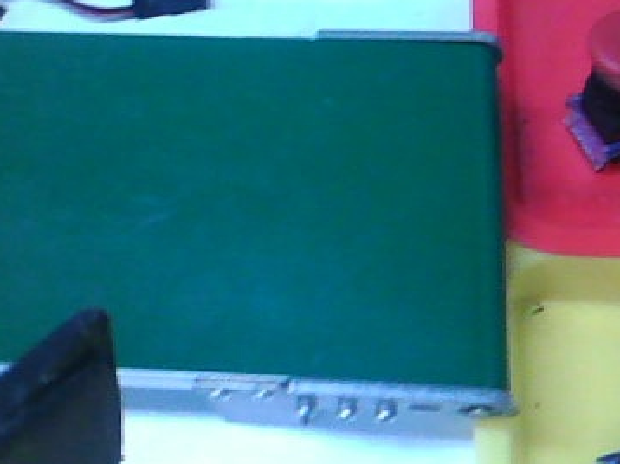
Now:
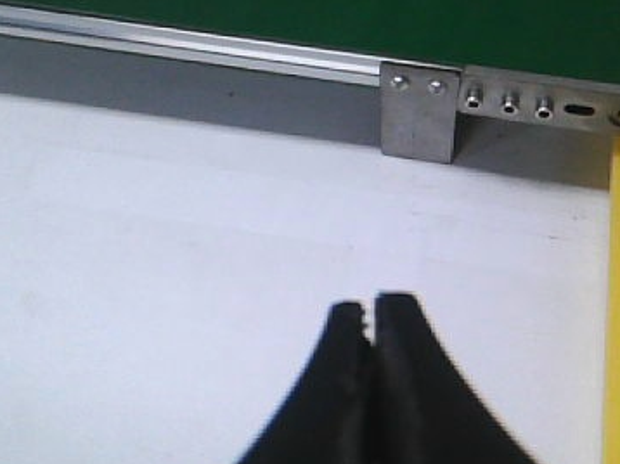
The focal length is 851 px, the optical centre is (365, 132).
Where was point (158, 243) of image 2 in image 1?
out of view
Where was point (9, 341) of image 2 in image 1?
out of view
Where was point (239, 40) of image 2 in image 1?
hidden
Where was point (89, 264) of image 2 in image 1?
out of view
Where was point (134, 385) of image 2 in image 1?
out of view
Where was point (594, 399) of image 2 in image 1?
out of view
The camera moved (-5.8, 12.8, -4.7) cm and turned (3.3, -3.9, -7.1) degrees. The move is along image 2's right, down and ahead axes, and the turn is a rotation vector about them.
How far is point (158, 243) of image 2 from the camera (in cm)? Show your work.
Match in image 1: out of view, so can't triangulate
Depth by eye ≈ 38.0 cm
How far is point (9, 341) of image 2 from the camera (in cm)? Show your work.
Match in image 1: out of view, so can't triangulate
Depth by eye ≈ 35.6 cm
